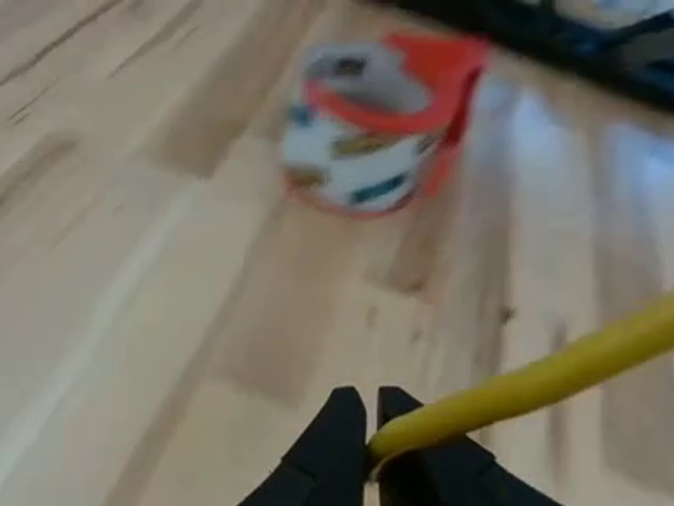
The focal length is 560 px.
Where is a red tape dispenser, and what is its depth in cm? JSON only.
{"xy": [377, 115], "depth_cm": 26.8}
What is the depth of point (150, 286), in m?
0.251
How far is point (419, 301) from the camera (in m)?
0.280
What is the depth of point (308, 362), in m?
0.245
